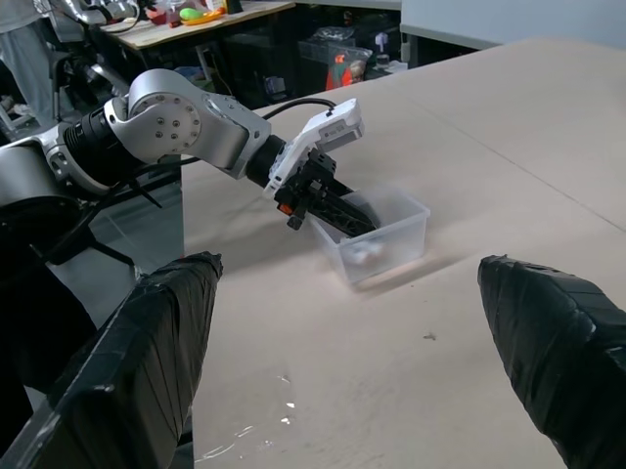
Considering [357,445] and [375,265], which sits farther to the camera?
[375,265]

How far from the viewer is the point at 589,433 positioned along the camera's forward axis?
64 mm

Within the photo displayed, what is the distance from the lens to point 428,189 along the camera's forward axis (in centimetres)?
41.3

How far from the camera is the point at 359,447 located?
0.227 metres

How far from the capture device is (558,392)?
0.069 metres

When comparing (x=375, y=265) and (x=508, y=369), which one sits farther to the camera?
(x=375, y=265)

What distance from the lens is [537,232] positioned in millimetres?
337

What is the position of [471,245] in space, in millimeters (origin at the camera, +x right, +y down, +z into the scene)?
(144, 10, 336)

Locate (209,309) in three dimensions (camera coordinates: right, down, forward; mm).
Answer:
(-24, 19, 95)

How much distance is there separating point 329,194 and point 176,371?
26.4cm

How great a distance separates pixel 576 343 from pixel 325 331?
239 mm

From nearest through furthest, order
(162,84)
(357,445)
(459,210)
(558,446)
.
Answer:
(558,446) < (357,445) < (162,84) < (459,210)

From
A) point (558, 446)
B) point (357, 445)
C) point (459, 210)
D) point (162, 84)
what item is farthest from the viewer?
point (459, 210)

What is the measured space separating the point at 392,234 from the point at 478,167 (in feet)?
0.605

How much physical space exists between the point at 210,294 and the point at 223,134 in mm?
252

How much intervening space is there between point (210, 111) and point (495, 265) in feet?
0.897

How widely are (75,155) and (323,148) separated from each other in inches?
7.94

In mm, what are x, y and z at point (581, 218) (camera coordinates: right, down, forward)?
(245, -14, 342)

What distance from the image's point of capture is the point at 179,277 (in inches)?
3.16

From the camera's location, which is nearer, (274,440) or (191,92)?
(274,440)

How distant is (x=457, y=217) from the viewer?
0.369 metres

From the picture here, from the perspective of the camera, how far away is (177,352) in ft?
0.237

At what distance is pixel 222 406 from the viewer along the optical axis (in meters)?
0.263
